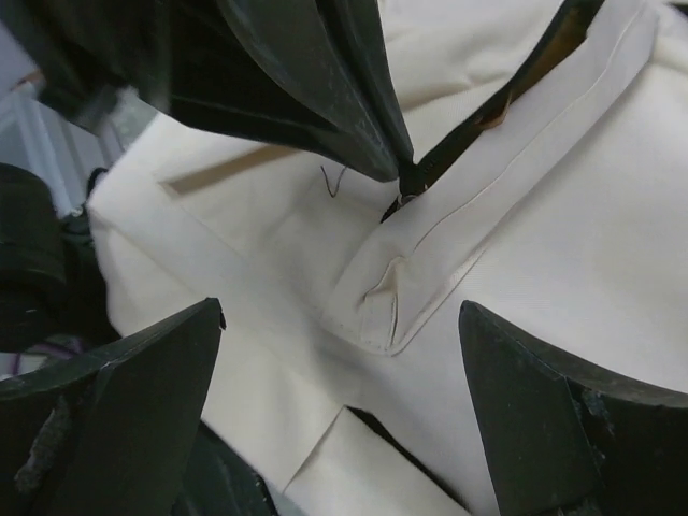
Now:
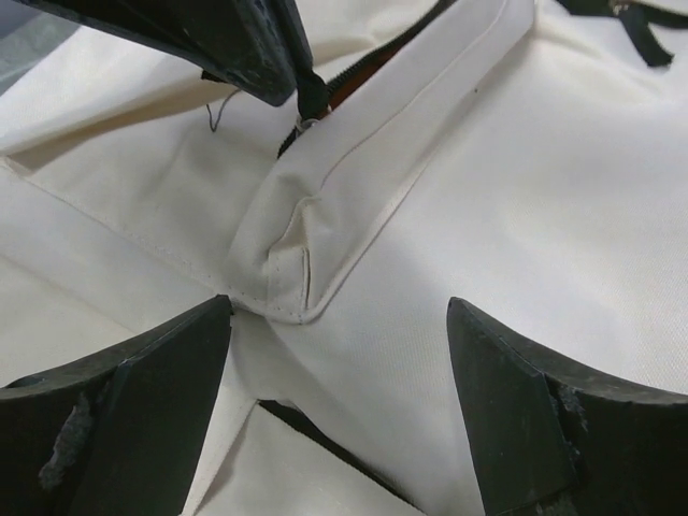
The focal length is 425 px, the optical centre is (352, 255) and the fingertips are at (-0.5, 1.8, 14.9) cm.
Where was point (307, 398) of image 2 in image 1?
[387, 411]
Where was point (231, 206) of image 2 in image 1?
[339, 252]
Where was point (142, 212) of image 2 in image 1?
[267, 245]
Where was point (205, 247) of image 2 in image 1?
[315, 283]
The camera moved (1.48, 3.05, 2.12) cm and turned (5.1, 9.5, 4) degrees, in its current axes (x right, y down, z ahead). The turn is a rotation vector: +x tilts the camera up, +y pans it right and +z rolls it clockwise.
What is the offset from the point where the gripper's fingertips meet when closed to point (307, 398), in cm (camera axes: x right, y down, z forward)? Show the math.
Match in image 1: (387, 411)
Lens distortion: small
Corrected for the turn = (387, 411) rotated by (-5.1, -9.5, -4) degrees = (329, 455)
Disparity in y = 455 - 398 = 57 px
Pixels from centre = 455 - 255 = 200 px
Depth = (focal length · move down - pixels from centre · move ahead) / disparity = (425 · 3.05 - 200 · 2.12) / 57 = (1296.25 - 424) / 57 = 872.25 / 57 = 15.3 cm
Right of the camera = (x - centre x) · depth / focal length = (307 - 352) · 15.3 / 425 = -1.6 cm
Down from the camera = (y - centre y) · depth / focal length = (398 - 255) · 15.3 / 425 = 5.1 cm
From the fingertips = (right, down, depth) - fingertips = (-1.6, 5.1, 15.3) - (-0.5, 1.8, 14.9) = (-1.1, 3.3, 0.4) cm
Would closing now pinch that exact spot? no
